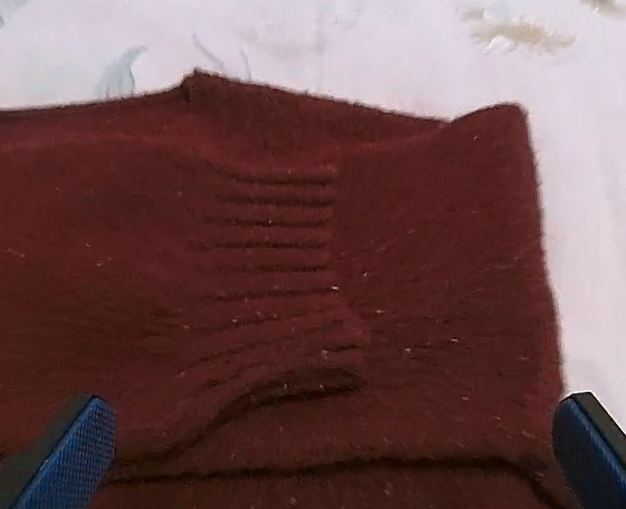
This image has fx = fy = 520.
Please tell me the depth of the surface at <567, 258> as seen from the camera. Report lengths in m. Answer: 0.23 meters
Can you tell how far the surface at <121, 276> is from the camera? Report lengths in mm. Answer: 196 millimeters
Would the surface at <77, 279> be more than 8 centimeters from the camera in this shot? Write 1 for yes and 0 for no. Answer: 1
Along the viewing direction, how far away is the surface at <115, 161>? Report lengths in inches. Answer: 9 inches
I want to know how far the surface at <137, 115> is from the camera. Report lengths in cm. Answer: 27 centimeters
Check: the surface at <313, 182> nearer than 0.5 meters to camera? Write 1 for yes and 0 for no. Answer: 1
